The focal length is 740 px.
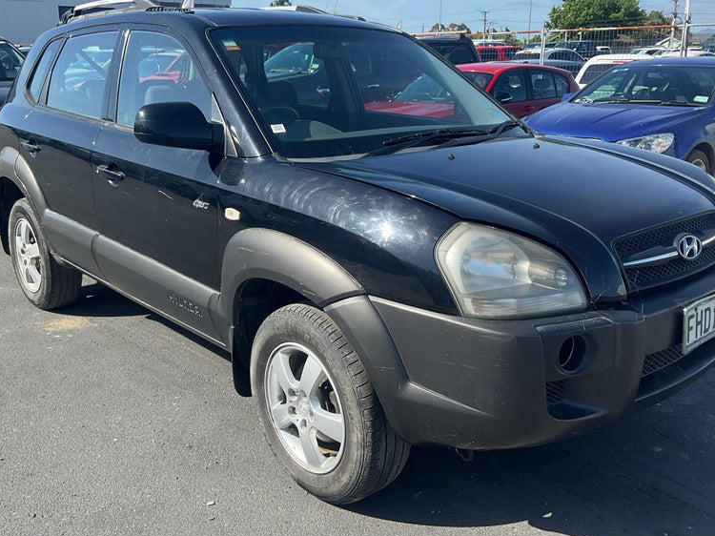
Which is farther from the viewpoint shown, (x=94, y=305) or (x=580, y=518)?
(x=94, y=305)

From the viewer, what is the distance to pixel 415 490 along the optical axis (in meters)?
2.81

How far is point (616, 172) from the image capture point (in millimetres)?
2916

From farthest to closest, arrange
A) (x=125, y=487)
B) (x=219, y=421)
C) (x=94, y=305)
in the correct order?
(x=94, y=305)
(x=219, y=421)
(x=125, y=487)

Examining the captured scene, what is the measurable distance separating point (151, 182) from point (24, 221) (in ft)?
6.02

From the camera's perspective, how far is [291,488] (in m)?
2.84

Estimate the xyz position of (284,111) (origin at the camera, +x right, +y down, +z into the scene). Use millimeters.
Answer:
(-301, -647, 3030)

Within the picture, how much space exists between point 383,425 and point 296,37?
1903mm

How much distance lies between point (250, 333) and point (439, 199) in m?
1.06

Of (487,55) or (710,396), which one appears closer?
(710,396)

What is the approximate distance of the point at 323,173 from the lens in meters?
2.63

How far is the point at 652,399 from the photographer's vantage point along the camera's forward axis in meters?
2.44

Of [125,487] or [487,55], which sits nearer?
[125,487]

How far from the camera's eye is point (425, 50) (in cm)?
398

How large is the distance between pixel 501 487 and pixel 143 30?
8.54ft

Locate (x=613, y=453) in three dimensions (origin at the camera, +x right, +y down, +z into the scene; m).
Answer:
(1.04, 0.75, 3.05)

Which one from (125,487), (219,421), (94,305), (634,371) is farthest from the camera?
(94,305)

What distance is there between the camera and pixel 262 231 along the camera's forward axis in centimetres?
268

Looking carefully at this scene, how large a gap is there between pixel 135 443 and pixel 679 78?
6621 millimetres

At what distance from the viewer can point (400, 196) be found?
7.77 ft

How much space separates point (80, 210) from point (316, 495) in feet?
6.81

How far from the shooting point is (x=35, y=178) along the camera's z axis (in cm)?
427

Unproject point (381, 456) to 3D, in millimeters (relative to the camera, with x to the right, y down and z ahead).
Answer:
(81, 629, 2483)
